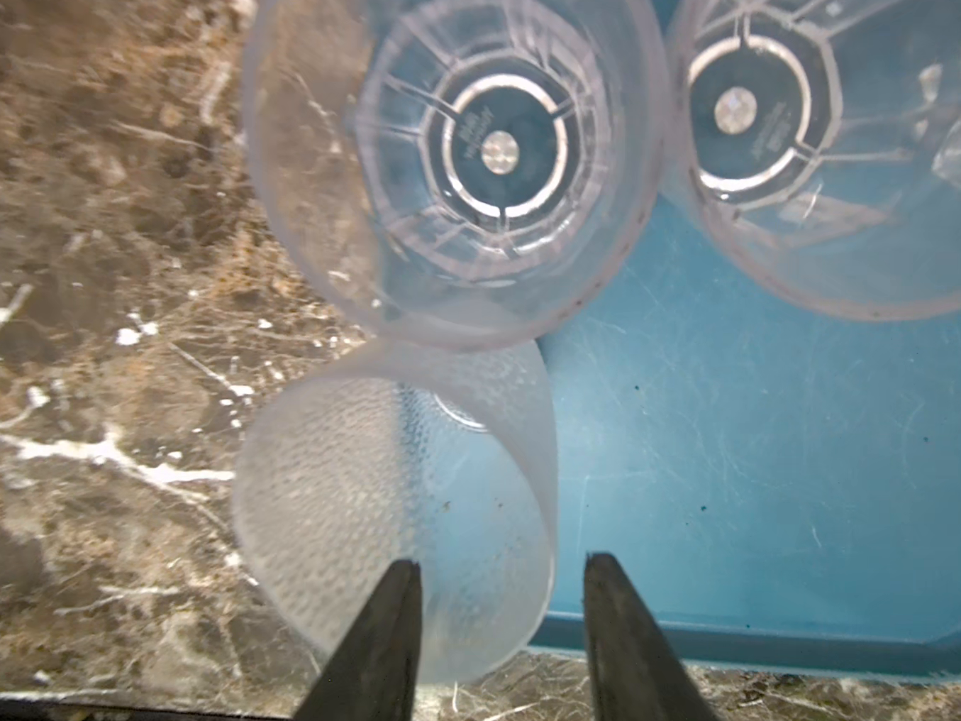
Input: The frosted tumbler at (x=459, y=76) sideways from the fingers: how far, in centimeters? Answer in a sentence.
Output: Measured sideways from the fingers, the position of the frosted tumbler at (x=459, y=76) is 1.6 centimeters to the left.
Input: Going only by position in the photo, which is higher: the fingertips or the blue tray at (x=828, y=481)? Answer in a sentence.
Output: The blue tray at (x=828, y=481) is higher in the photo.
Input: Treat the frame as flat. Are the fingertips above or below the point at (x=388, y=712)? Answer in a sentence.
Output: In the frame, the fingertips are above the point at (x=388, y=712).
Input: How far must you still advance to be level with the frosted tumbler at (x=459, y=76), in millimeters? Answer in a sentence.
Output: In the pointing direction, the distance still to close between the jaws and the frosted tumbler at (x=459, y=76) is 121 millimeters.
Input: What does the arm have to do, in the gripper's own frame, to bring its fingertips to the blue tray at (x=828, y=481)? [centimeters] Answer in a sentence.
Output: The hand-frame displacement from the fingertips to the blue tray at (x=828, y=481) is 13.5 centimeters to the right, 6.0 centimeters down and 8.7 centimeters forward.
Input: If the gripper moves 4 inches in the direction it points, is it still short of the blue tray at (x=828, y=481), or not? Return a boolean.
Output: false
